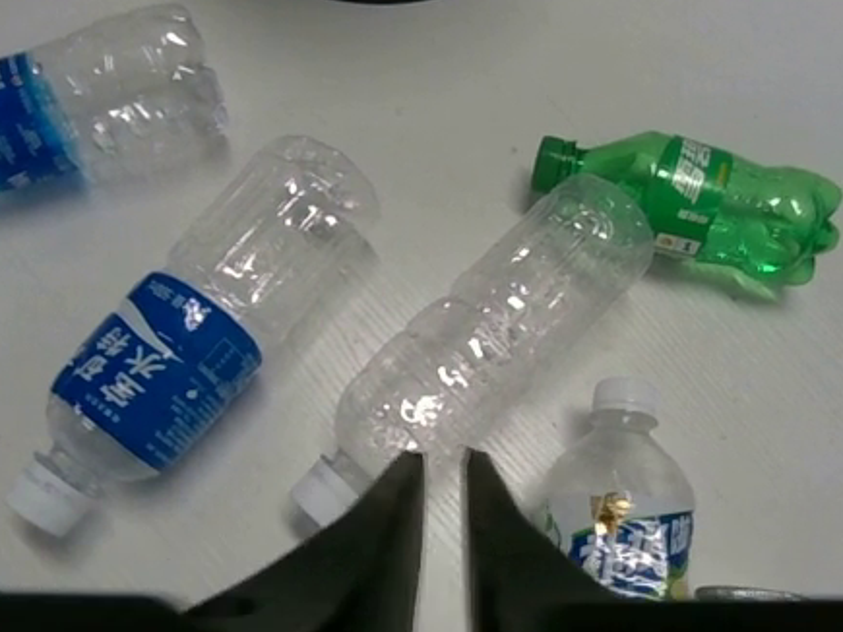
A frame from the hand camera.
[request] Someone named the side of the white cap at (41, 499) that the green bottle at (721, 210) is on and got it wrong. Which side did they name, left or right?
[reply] left
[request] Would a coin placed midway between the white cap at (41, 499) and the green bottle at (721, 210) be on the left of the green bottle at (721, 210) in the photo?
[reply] yes
